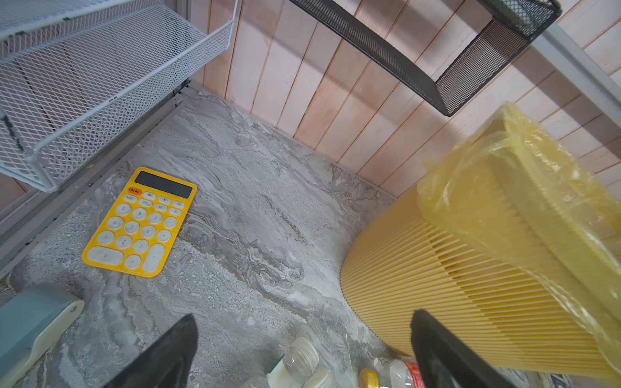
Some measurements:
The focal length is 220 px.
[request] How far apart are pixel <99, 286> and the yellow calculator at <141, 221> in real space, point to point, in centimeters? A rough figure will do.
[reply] 8 centimeters
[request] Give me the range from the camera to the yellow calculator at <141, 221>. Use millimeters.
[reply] 297 millimeters
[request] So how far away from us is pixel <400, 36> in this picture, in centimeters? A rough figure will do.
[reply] 39 centimeters
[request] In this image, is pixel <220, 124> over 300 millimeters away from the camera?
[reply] yep
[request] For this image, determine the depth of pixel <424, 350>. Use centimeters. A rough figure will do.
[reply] 8 centimeters
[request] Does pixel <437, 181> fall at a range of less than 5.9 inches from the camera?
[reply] nope
